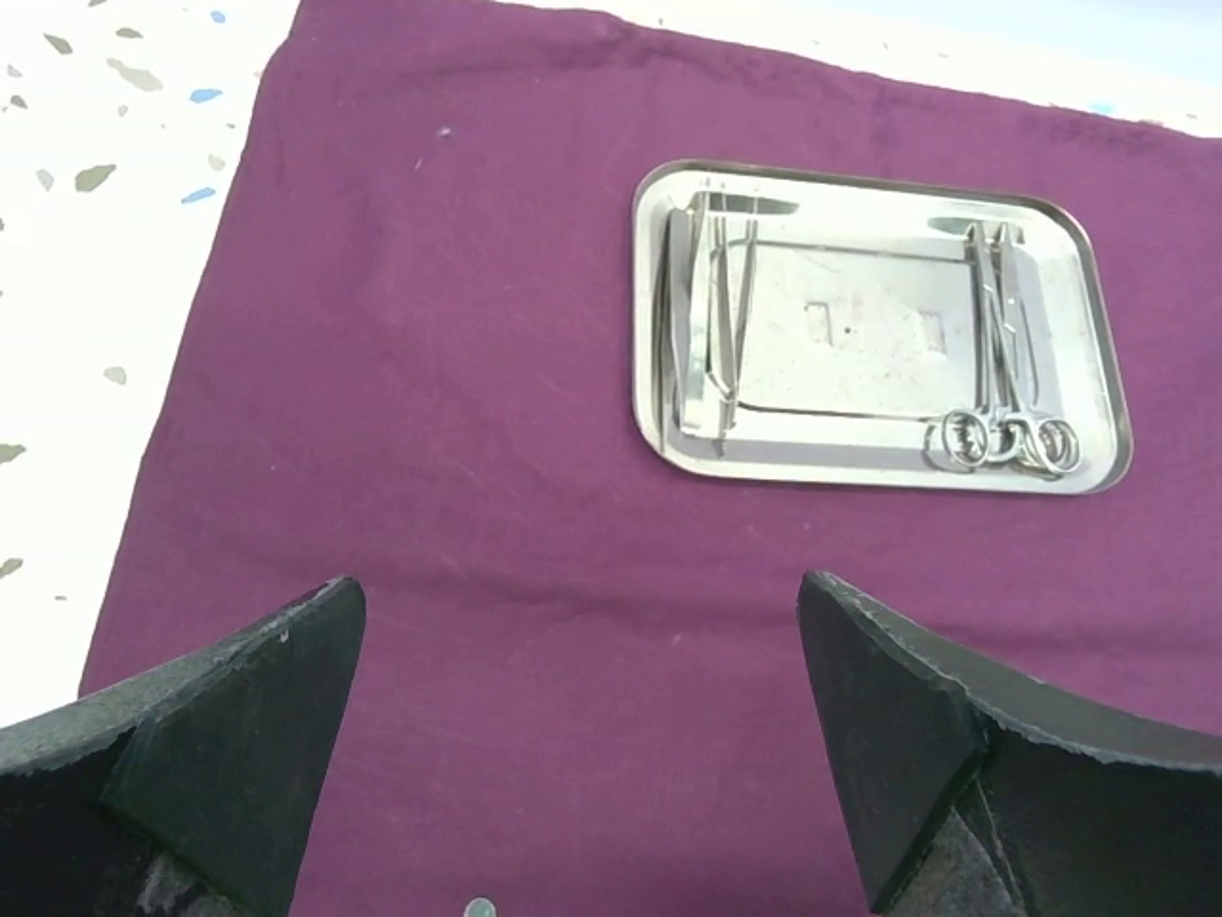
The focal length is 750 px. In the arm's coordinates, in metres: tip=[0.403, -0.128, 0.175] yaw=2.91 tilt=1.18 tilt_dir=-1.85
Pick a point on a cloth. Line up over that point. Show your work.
Cloth: pixel (579, 734)
Spot straight below the gripper: (546, 655)
Error right in the image ~ 0.014 m
Error up in the image ~ -0.030 m
Image right, in the arm's axes = (cos(yaw), sin(yaw)) = (cos(2.91), sin(2.91)) = (-0.973, 0.230)
Image up, in the arm's axes = (-sin(yaw), cos(yaw)) = (-0.230, -0.973)
Move = error right * image right + error up * image up = 0.014 * (-0.973, 0.230) + (-0.030) * (-0.230, -0.973) = (-0.007, 0.032) m
New position = tip + move = (0.403, -0.128) + (-0.007, 0.032) = (0.396, -0.096) m
Distance to move = sqrt((-0.007)**2 + 0.032**2) = 0.033 m
Lined up already (within 0.02 m)? 0.033 >= 0.02, so no
